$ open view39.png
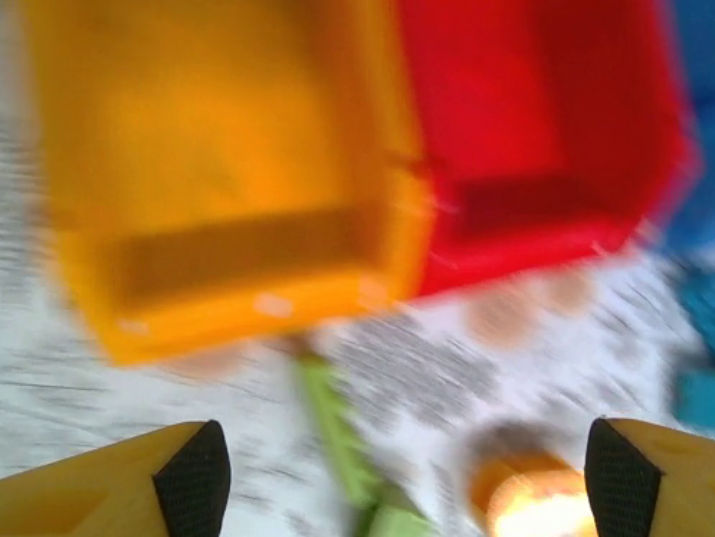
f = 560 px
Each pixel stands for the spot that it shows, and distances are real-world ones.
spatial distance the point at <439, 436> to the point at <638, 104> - 0.181 m
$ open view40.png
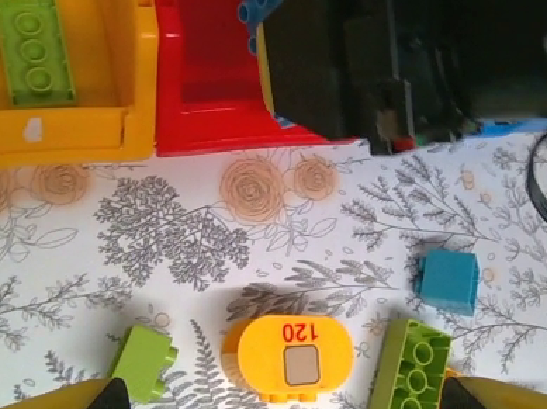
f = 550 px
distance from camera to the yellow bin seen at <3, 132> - 0.243 m
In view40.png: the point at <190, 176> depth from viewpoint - 0.312 m
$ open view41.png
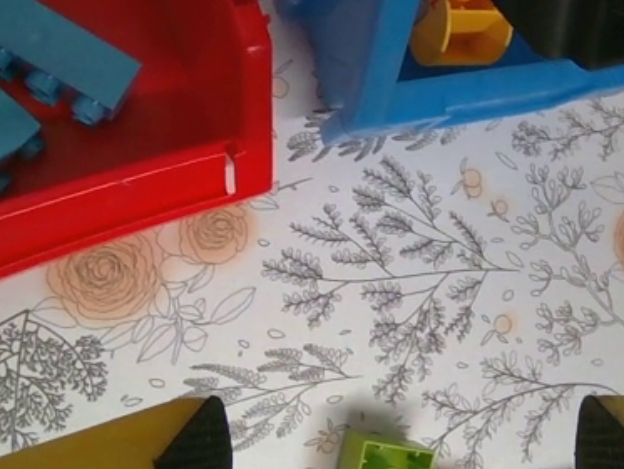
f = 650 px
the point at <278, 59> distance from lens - 0.276 m
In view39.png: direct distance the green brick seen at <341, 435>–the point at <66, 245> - 0.132 m
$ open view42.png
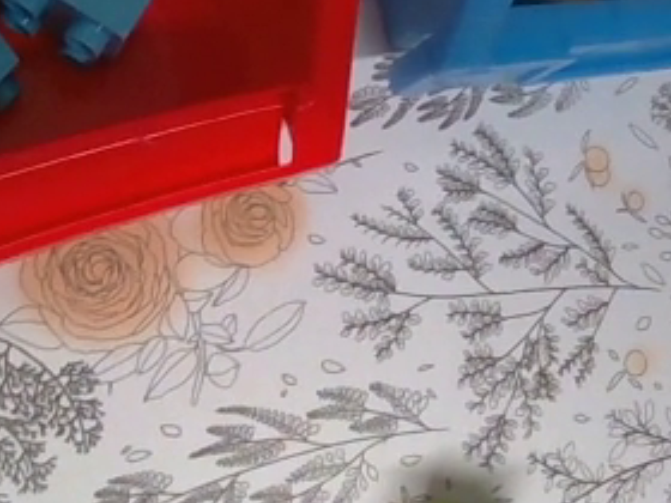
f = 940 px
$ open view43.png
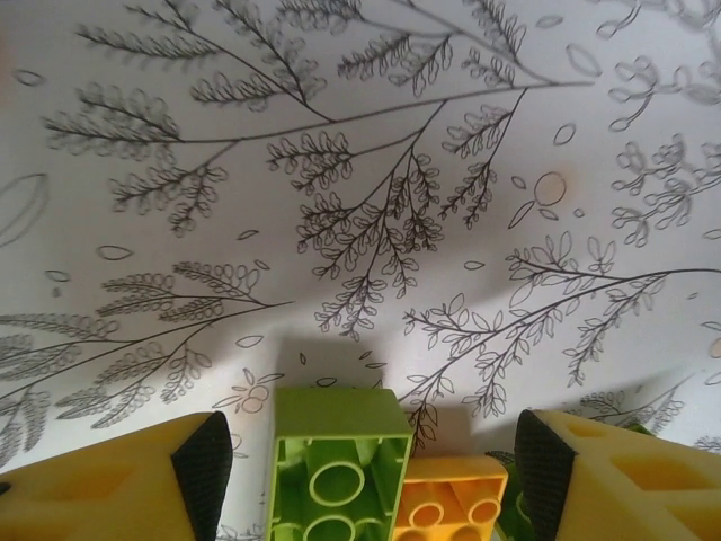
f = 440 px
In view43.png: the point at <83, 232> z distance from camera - 0.095 m
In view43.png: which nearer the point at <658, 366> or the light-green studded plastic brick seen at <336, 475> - the light-green studded plastic brick seen at <336, 475>
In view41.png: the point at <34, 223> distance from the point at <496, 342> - 0.199 m
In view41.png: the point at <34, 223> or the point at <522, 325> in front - the point at <34, 223>
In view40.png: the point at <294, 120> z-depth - 0.207 m
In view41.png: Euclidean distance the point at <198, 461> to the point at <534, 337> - 0.250 m
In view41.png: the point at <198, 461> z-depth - 0.085 m
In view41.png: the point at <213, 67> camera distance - 0.225 m
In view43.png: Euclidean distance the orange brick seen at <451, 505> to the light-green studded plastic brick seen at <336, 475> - 0.035 m
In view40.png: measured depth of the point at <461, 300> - 0.323 m
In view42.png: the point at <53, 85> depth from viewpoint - 0.245 m
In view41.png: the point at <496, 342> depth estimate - 0.298 m
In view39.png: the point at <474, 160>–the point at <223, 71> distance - 0.128 m
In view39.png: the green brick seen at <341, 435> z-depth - 0.243 m
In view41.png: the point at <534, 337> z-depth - 0.304 m
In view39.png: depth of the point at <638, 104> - 0.231 m
